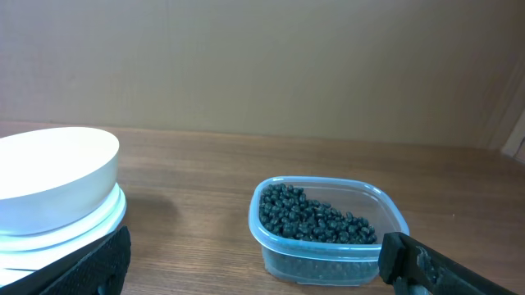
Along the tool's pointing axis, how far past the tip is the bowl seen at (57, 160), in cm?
25.5
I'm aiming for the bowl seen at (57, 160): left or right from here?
left
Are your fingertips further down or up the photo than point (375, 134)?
down
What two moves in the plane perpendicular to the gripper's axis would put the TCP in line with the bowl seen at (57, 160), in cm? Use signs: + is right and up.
[-28.6, -10.0]
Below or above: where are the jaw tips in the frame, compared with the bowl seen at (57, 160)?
below
